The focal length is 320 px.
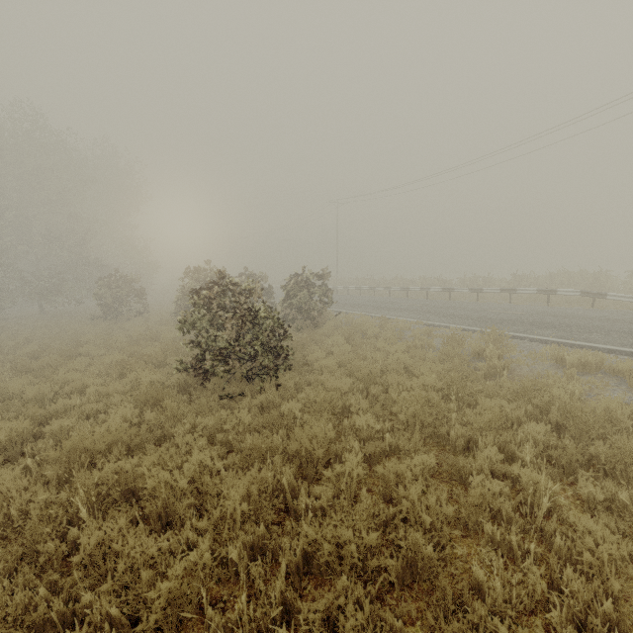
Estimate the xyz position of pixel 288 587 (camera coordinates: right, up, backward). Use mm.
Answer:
(-258, -2481, -2893)

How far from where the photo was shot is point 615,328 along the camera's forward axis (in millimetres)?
10219

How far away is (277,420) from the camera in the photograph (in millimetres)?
5492

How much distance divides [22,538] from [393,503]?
13.7 feet

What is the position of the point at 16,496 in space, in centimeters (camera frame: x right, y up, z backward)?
(-367, -219, -387)

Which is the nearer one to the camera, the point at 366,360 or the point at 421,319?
the point at 366,360

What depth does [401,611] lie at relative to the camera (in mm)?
2596

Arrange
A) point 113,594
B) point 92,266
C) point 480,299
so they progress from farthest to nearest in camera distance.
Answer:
point 92,266 → point 480,299 → point 113,594

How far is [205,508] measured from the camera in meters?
4.06

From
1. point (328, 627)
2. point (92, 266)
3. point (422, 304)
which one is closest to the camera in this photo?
point (328, 627)

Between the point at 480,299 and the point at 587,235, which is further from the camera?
the point at 587,235

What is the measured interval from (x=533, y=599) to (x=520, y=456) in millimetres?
2077

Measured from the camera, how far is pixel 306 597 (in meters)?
2.89

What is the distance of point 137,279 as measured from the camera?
2214 cm

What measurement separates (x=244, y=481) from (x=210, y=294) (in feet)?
18.6

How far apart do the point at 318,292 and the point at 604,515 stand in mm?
11957

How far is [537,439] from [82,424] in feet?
26.1

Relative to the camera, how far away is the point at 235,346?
6910 millimetres

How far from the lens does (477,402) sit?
6.18 m

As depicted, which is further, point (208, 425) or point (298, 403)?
point (298, 403)

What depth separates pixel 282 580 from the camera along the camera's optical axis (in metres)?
2.76

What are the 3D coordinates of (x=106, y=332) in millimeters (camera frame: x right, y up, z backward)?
(-10708, -831, -16125)
